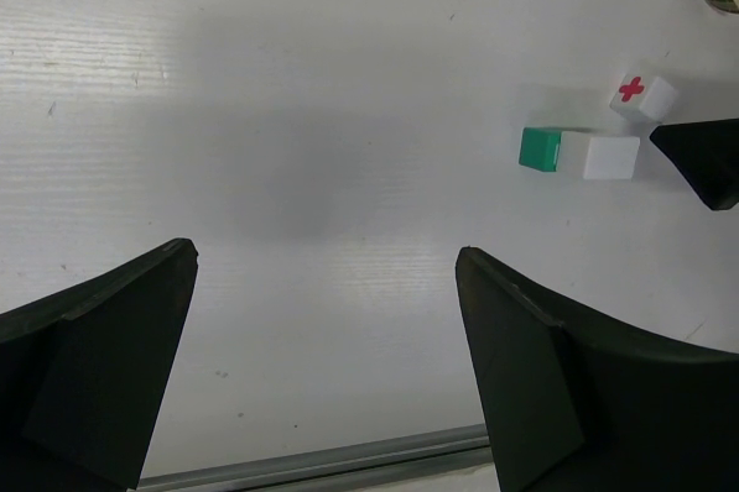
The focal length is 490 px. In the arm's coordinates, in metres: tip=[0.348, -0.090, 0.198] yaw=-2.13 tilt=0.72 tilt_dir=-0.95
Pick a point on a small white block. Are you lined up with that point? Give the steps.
Small white block: at (588, 155)
Going straight down, the gripper lands at: (248, 163)
Offset right in the image ≈ 0.222 m
Offset up in the image ≈ 0.005 m
Image right, in the arm's axes = (cos(yaw), sin(yaw)) = (cos(-2.13), sin(-2.13)) = (-0.531, -0.848)
Image up, in the arm's axes = (-sin(yaw), cos(yaw)) = (0.848, -0.531)
Move = offset right * image right + offset up * image up = 0.222 * (-0.531, -0.848) + 0.005 * (0.848, -0.531) = (-0.114, -0.191) m
Goal = tip + move = (0.348, -0.090) + (-0.114, -0.191) = (0.234, -0.281) m
Distance to move = sqrt((-0.114)^2 + (-0.191)^2) = 0.222 m
Lined up (within 0.02 m)? 0.222 >= 0.02, so no
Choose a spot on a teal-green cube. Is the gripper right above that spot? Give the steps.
Teal-green cube: at (539, 140)
Going straight down, the gripper lands at: (248, 163)
Offset right in the image ≈ 0.214 m
Offset up in the image ≈ 0.011 m
Image right, in the arm's axes = (cos(yaw), sin(yaw)) = (cos(-2.13), sin(-2.13)) = (-0.531, -0.848)
Image up, in the arm's axes = (-sin(yaw), cos(yaw)) = (0.848, -0.531)
Move = offset right * image right + offset up * image up = 0.214 * (-0.531, -0.848) + 0.011 * (0.848, -0.531) = (-0.104, -0.187) m
Goal = tip + move = (0.348, -0.090) + (-0.104, -0.187) = (0.244, -0.277) m
Distance to move = sqrt((-0.104)^2 + (-0.187)^2) = 0.214 m
Lined up (within 0.02 m)? 0.214 >= 0.02, so no
